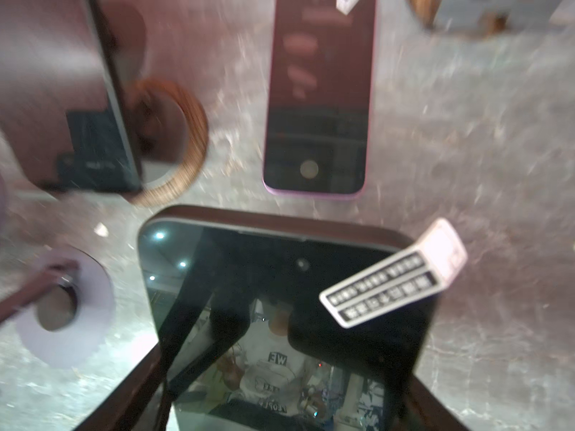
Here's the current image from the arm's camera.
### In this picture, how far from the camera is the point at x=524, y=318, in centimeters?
The camera is 16.7 cm from the point at x=524, y=318.

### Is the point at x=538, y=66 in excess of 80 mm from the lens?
Yes.

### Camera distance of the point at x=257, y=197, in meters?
0.176 m, roughly.

